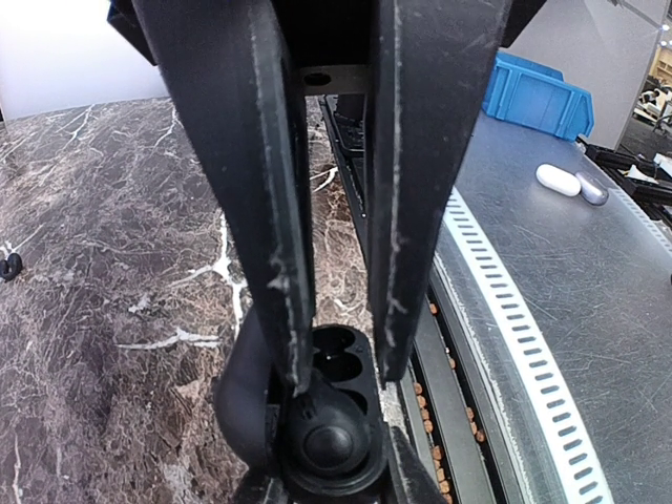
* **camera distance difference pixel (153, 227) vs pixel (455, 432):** 4.2 inches
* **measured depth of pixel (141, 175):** 13.9 inches
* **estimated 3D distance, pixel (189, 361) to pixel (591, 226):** 17.8 inches
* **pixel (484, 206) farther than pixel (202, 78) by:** 12.5 inches
